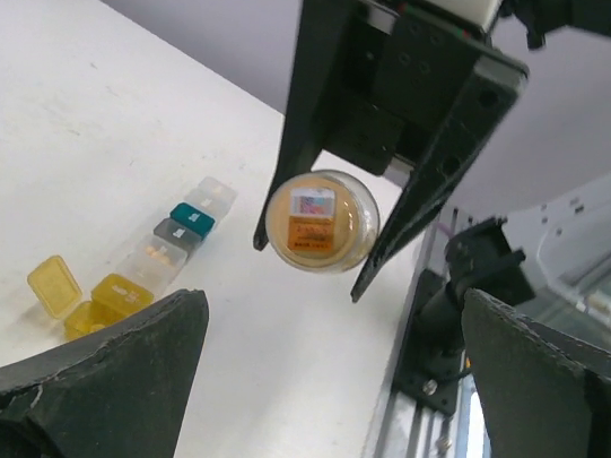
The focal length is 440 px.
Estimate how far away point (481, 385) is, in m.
0.126
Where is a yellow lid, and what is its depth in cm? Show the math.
Position in the image: (51, 281)
Opposite edges: (39, 298), (72, 276)
Size in the image = √((72 − 39)² + (298 − 276)²) = 40 px
Actual size ≈ 2.6 cm
Distance from the camera = focal length × actual size / size in the image = 440 × 2.6 / 40 = 28.6 cm
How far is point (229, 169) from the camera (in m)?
0.552
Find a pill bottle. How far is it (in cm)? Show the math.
Position in the image: (322, 217)
Opposite edges: (322, 171), (322, 271)
Size in the image = 271 − 171 = 100 px
Actual size ≈ 4.1 cm
Distance from the camera = focal length × actual size / size in the image = 440 × 4.1 / 100 = 18.0 cm
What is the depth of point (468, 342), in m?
0.140
